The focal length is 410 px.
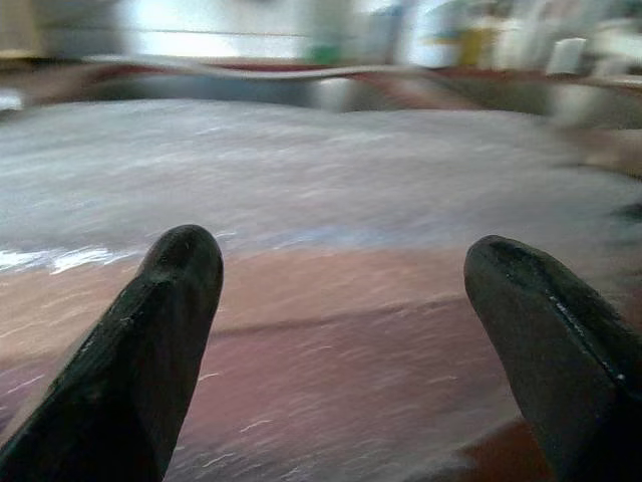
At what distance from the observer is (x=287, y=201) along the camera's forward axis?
0.25 meters

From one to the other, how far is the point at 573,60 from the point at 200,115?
795 mm

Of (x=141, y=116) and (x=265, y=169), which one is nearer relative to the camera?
(x=265, y=169)

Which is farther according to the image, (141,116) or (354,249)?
(141,116)

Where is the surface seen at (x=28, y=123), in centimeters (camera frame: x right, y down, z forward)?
(-22.1, -8.6, 30.3)

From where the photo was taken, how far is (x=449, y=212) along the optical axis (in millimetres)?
262

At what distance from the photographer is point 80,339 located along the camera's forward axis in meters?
0.06

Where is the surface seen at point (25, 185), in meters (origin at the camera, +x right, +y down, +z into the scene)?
(-0.175, -0.031, 0.236)

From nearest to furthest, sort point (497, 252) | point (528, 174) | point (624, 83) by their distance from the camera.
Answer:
point (497, 252), point (528, 174), point (624, 83)

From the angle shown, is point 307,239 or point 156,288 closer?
point 156,288

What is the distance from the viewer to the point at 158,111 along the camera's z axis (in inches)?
13.24

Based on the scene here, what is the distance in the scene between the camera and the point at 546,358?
0.231 feet

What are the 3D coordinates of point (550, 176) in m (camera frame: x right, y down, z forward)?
(0.172, -0.047, 0.305)

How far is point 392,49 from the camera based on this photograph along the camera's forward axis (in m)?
0.68

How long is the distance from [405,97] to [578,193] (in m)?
0.33

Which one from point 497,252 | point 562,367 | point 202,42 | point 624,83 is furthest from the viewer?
point 624,83

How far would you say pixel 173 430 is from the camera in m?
0.07

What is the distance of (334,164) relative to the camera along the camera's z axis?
281 millimetres

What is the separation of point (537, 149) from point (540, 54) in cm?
56.6

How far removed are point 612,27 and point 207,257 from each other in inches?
38.52

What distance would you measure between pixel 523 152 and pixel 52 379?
1.155 feet

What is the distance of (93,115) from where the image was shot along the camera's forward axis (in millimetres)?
324

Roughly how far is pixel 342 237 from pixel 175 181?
0.359ft
